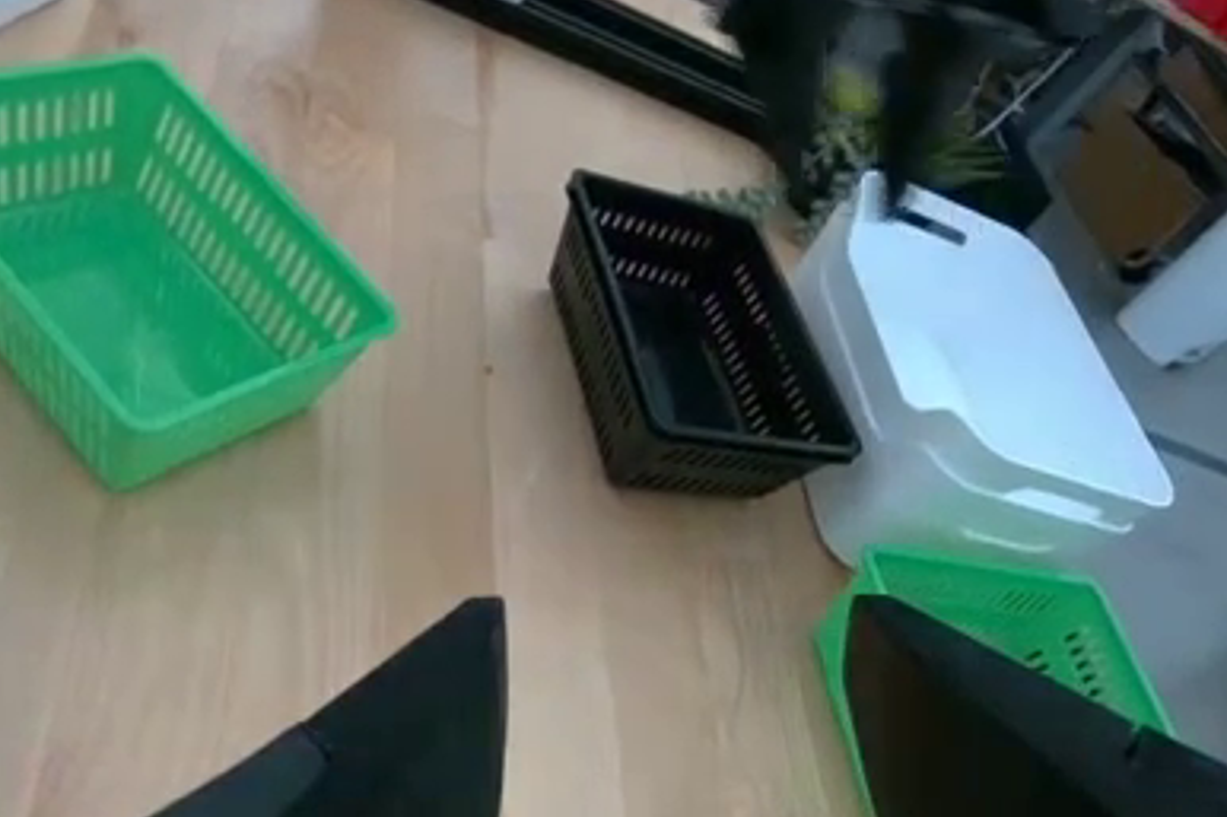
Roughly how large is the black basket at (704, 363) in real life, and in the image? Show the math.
Physical size ≈ 15.5 cm
Opposite edges: (643, 187), (745, 495)
Apparent size = √((745 − 643)² + (495 − 187)²) = 324 px
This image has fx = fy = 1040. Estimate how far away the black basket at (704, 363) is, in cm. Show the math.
Distance from the camera = focal length × physical size ÷ apparent size = 1040 × 15.5 ÷ 324 = 49.8 cm
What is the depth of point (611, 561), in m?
0.418
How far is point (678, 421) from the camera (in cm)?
48.6
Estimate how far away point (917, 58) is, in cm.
39.7
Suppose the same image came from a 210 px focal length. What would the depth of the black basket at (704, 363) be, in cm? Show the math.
Distance from the camera = focal length × physical size ÷ apparent size = 210 × 15.5 ÷ 324 = 10.0 cm
